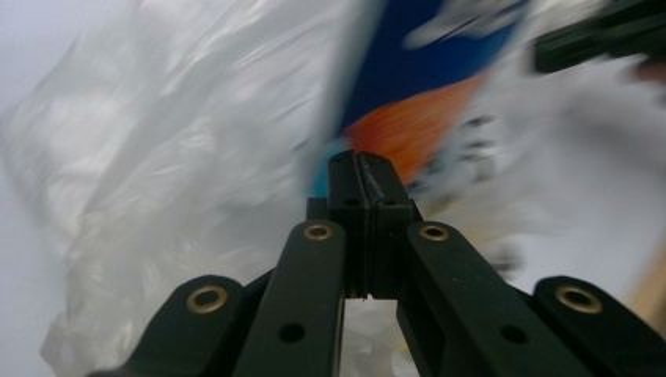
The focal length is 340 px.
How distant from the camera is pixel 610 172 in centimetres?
28.3

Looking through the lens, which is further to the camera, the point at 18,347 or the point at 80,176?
the point at 80,176

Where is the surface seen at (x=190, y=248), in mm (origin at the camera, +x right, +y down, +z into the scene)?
(-72, 31, 174)

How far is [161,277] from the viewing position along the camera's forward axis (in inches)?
6.47

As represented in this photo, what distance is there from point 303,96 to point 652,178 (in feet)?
1.013

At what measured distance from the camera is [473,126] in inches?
10.50

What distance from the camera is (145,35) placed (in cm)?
23.4

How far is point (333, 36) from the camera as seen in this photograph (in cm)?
28.2

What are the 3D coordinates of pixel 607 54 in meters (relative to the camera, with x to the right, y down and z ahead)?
(0.196, -0.095, 0.240)

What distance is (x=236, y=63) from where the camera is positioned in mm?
241

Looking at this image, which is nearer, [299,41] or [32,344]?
[32,344]

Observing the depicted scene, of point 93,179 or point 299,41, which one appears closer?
point 93,179

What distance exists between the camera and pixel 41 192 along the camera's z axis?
0.170m

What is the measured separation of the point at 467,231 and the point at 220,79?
0.631ft

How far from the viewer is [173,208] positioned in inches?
7.09

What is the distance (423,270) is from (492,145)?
22.7cm

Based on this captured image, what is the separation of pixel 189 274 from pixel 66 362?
0.057m
